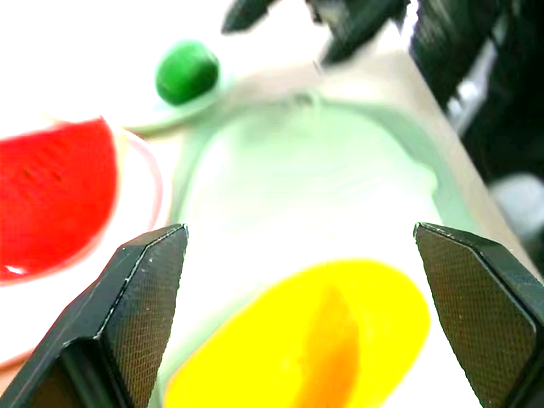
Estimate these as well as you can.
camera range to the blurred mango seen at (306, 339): 0.116 metres
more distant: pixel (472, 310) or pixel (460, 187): Pixel (460, 187)
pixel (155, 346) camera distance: 0.073 metres
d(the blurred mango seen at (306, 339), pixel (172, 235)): 0.062 metres
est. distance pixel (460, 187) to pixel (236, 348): 0.203 metres
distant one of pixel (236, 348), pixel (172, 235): Pixel (236, 348)
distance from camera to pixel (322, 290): 0.126 metres
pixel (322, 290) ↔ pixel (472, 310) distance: 0.059 metres
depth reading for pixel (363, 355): 0.108 metres
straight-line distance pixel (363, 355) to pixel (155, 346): 0.067 metres
